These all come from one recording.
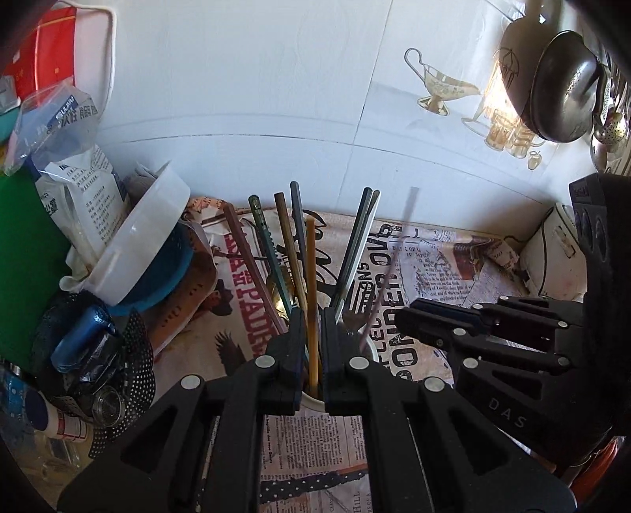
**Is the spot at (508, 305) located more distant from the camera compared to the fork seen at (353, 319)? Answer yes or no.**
No.

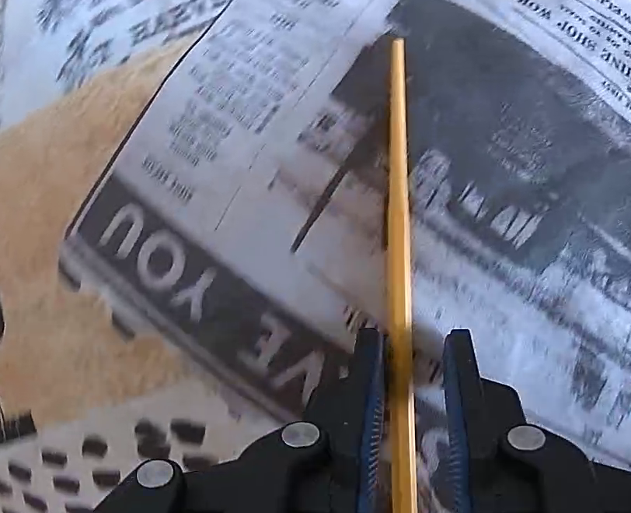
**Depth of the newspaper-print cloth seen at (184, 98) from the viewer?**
5.8 inches.

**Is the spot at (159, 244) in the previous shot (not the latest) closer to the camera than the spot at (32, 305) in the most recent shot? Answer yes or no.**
No.

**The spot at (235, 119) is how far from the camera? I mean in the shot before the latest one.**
10.2 inches.

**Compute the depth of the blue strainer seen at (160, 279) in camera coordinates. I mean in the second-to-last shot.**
9.9 inches.

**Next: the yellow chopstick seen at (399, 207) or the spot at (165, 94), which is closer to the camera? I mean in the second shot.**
The yellow chopstick seen at (399, 207).

